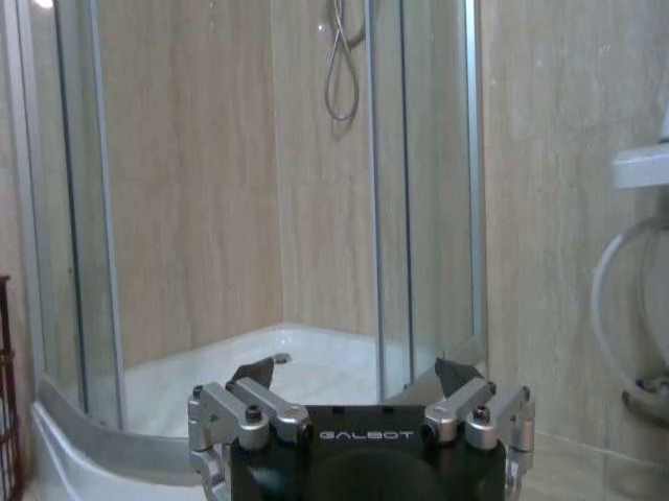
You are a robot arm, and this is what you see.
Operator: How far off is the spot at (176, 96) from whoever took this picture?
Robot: Estimated at 1174 millimetres.
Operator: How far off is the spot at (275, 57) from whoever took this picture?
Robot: Estimated at 1483 millimetres.
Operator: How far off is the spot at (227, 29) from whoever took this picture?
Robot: Estimated at 1339 millimetres.
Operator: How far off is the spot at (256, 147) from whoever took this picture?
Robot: Estimated at 1428 millimetres.
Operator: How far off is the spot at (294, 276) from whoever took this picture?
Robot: Estimated at 1460 millimetres.
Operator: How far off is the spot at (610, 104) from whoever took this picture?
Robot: Estimated at 765 millimetres.
